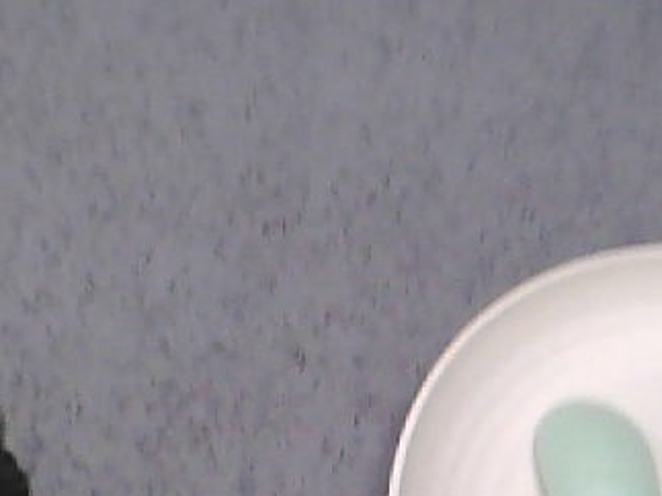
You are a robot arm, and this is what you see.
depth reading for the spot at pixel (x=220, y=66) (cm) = 44.0
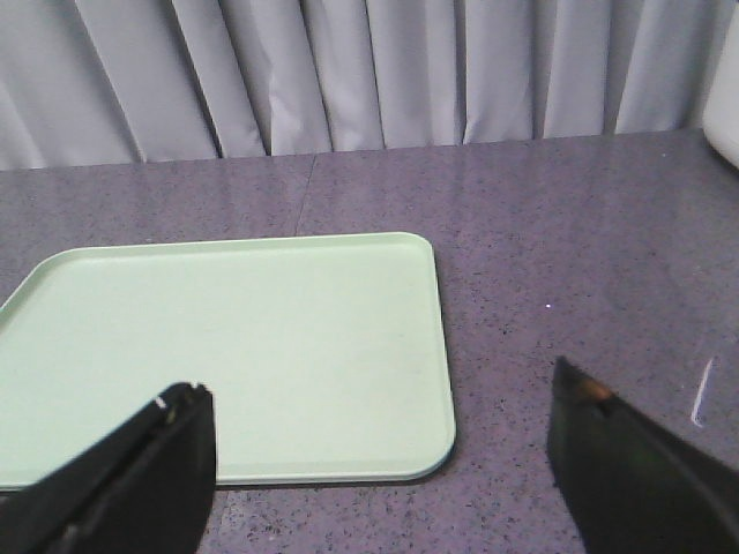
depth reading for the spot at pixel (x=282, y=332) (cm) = 45.3
